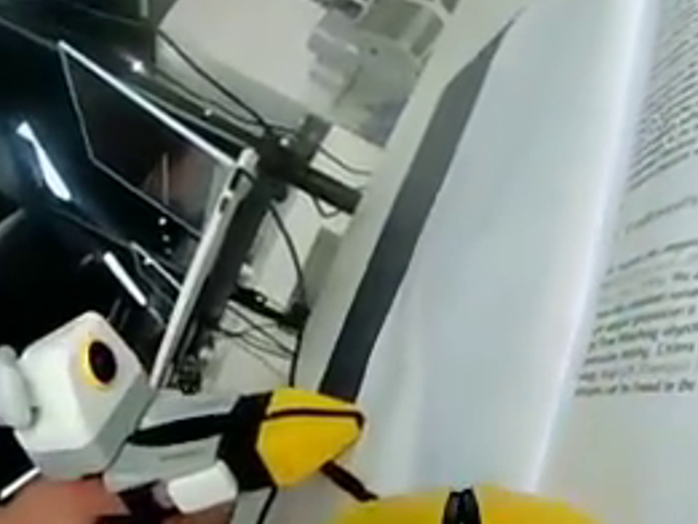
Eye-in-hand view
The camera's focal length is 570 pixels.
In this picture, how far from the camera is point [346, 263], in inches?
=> 20.8 in or so.
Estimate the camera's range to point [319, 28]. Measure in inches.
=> Roughly 148.6 in.
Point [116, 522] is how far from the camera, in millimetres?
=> I'd estimate 274 mm.
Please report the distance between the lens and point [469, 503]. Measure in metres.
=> I'd estimate 0.107 m.
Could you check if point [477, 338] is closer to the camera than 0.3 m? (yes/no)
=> Yes
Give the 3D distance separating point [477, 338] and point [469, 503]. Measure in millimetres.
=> Estimated: 78 mm.
